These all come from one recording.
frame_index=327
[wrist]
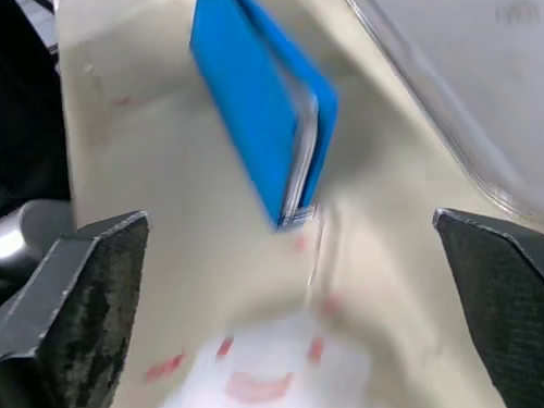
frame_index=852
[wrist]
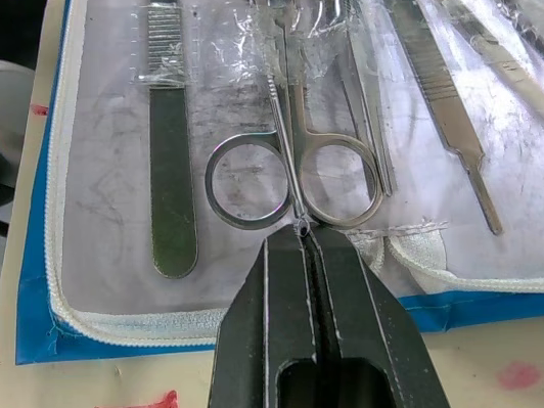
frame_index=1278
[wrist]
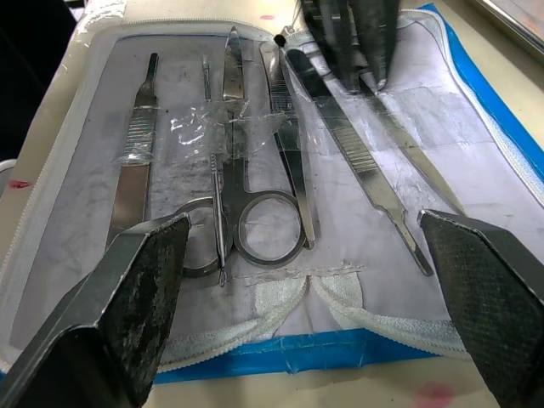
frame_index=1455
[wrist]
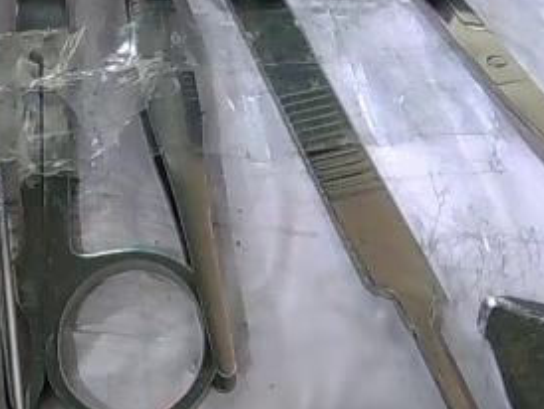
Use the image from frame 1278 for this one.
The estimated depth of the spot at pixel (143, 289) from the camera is 67 millimeters.
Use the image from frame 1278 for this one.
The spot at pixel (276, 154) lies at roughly 118 millimeters from the camera.
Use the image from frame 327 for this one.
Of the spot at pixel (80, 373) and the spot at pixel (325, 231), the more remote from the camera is the spot at pixel (325, 231).
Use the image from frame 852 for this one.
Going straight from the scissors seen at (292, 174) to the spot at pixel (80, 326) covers 64 millimeters.
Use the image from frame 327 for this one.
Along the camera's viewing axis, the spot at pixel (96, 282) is 68 millimeters out.
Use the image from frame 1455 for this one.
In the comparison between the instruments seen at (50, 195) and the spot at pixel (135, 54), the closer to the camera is the instruments seen at (50, 195).
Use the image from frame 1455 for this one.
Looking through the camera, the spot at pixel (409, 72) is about 133 millimeters away.
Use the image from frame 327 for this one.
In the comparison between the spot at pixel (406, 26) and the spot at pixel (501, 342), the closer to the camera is the spot at pixel (501, 342).
